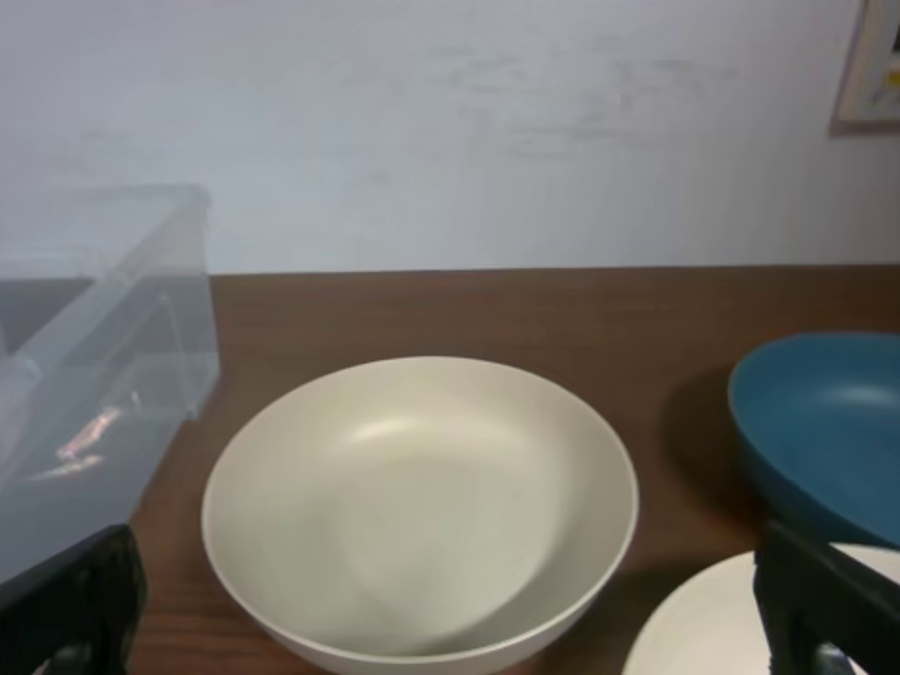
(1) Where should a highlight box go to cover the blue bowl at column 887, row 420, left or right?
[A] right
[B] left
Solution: [A] right
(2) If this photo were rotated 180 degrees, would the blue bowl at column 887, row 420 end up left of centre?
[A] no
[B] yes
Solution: [B] yes
